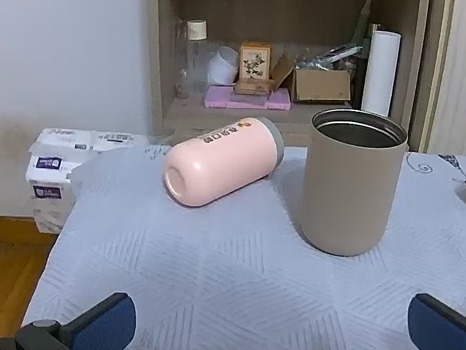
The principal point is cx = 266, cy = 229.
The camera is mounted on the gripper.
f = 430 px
Camera-frame coordinates of the pink cup (x right, y down, z forward), in inches? Answer: (-1.5, -1.3, 14.7)
